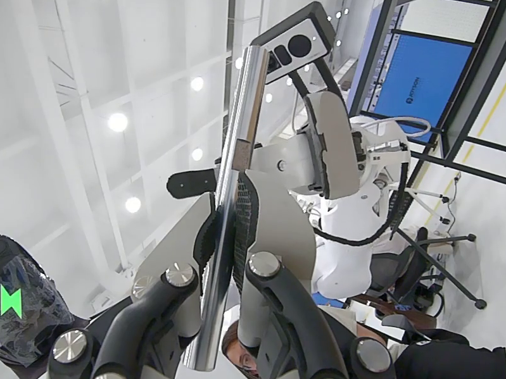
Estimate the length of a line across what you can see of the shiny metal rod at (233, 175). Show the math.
Actual size ≈ 13.3 cm
Endpoints: (197, 369), (258, 46)
Size in the image = √((258 - 197)² + (369 - 46)²) = 329 px
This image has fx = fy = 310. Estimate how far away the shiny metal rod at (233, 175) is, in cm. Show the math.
Depth = focal length × actual size / size in the image = 310 × 13.3 / 329 = 12.5 cm
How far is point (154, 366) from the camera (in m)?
0.076
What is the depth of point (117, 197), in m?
4.036
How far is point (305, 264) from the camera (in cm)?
9.4
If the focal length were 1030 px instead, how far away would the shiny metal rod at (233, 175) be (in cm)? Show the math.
Depth = focal length × actual size / size in the image = 1030 × 13.3 / 329 = 41.6 cm
